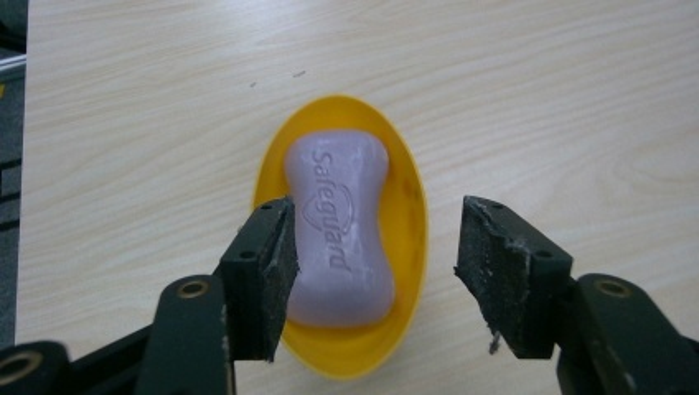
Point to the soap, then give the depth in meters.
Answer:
(342, 224), 0.149 meters

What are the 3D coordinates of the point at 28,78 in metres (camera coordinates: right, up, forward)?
(-0.221, 0.083, 0.245)

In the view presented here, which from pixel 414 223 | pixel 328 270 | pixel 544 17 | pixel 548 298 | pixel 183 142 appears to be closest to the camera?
pixel 548 298

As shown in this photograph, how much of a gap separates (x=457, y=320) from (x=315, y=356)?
0.281ft

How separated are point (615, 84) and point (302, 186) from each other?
0.775 feet

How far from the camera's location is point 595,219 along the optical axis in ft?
0.69

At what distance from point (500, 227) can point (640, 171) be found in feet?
0.66

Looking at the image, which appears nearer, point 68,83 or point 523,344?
point 523,344

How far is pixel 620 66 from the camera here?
25.2 cm

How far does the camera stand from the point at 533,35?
0.860 feet

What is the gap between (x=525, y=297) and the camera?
0.07 metres

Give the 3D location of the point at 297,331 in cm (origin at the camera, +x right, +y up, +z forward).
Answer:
(-2.1, -5.4, 14.4)

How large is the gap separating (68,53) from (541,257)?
1.053ft

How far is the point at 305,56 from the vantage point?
25.3 centimetres

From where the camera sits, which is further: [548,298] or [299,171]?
[299,171]

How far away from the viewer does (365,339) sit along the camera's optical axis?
0.480ft

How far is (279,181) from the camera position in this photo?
168 mm

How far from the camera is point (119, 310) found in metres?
0.19
